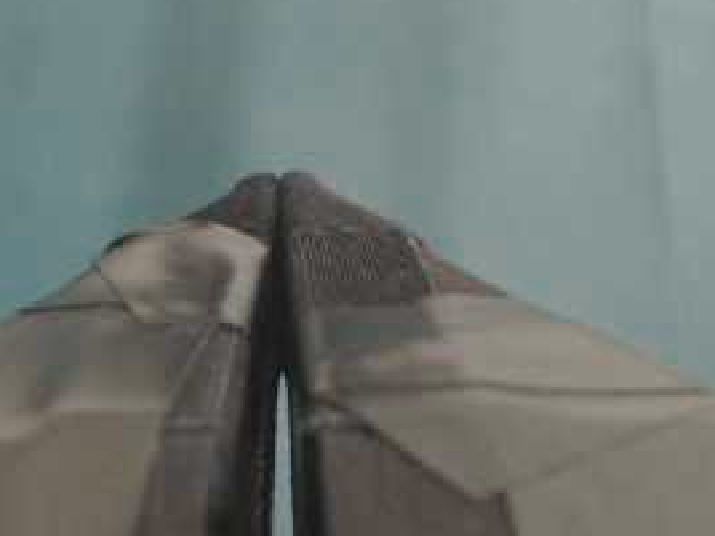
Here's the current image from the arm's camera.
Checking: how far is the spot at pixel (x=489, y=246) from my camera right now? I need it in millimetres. 515
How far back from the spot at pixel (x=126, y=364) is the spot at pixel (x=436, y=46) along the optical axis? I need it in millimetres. 464
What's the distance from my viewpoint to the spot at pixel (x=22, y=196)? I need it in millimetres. 481
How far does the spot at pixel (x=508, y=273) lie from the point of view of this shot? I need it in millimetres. 510
